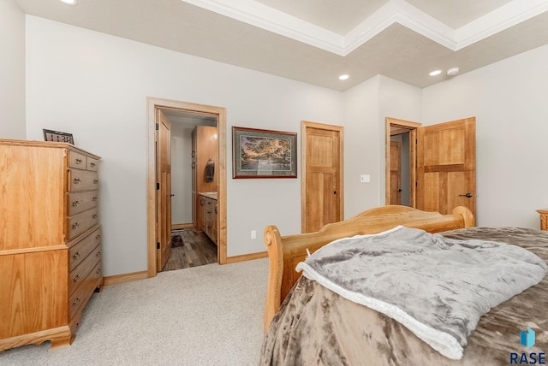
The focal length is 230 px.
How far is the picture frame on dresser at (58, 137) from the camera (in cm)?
211.5
